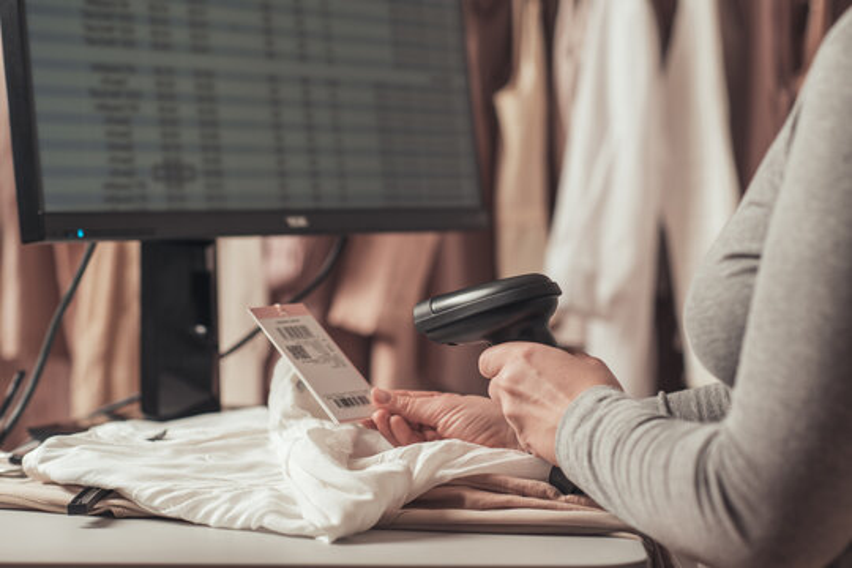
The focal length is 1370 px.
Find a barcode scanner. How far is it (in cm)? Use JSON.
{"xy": [496, 322], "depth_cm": 101.1}
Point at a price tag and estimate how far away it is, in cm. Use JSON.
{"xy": [316, 360], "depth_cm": 110.4}
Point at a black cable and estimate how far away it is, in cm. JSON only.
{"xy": [302, 292], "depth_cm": 146.0}
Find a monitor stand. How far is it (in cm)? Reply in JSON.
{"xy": [179, 328], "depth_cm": 131.7}
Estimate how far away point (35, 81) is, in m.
1.205
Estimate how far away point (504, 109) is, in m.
1.817
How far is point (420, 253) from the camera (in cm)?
177.2
